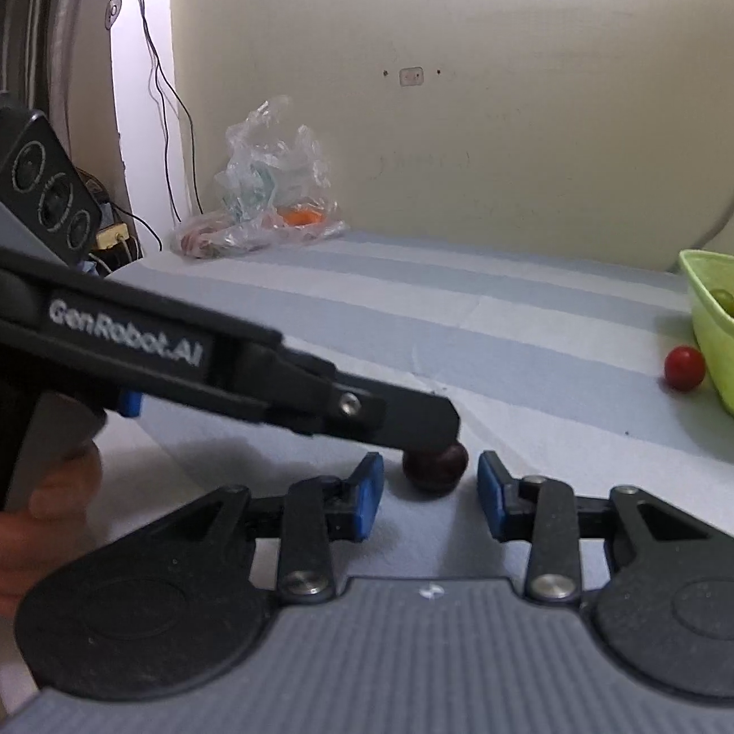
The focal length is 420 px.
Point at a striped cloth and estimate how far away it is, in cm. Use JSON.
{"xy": [546, 353], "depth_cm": 25.2}
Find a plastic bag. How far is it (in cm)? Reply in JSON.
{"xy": [276, 200], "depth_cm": 55.0}
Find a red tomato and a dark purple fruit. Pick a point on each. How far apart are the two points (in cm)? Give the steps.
Red tomato: pixel (685, 365), depth ≈ 20.0 cm
Dark purple fruit: pixel (431, 472), depth ≈ 15.6 cm
Offset in the image plane ≈ 14.6 cm
Depth offset = 20.0 − 15.6 = 4.4 cm
Straight-line distance = √(offset in the image plane² + depth offset²) = √(14.6² + 4.4²) = 15.2 cm
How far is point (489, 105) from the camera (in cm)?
42.6
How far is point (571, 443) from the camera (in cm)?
18.1
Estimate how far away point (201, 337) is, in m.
0.068
